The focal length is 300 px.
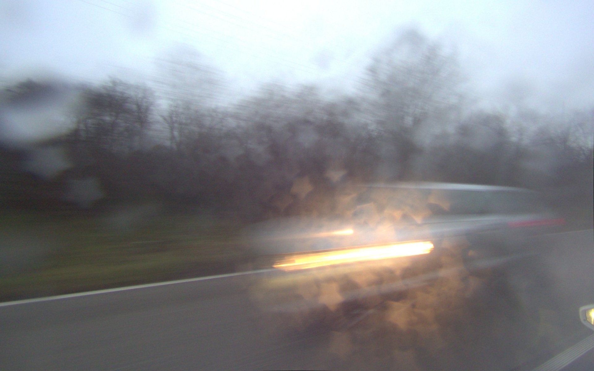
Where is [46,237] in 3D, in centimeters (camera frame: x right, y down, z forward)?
(-560, 106, 676)

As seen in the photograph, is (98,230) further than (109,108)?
No

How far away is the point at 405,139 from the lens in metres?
14.0

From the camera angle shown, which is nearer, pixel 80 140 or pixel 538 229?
pixel 538 229

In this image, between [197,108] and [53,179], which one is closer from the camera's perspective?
[53,179]

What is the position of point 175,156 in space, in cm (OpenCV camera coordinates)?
(-369, -90, 912)

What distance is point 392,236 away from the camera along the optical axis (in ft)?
14.8

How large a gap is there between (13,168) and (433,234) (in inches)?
383

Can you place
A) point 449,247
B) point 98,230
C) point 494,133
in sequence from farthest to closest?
1. point 494,133
2. point 98,230
3. point 449,247

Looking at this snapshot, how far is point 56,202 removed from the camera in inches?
294

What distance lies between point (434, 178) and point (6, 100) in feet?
54.9

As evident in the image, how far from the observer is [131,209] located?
832 cm

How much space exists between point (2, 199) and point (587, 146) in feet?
138

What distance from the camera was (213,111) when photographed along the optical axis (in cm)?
1004

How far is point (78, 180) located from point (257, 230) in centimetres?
483

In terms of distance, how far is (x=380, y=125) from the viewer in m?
13.6

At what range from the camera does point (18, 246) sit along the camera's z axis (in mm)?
6325

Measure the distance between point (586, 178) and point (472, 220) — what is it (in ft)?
103

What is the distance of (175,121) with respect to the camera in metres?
9.39

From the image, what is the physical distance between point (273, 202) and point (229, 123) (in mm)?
3023

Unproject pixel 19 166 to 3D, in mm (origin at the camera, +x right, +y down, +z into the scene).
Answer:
(-6517, -468, 7103)

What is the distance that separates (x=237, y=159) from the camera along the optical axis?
1107 cm

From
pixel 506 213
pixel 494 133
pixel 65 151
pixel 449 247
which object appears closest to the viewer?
pixel 449 247
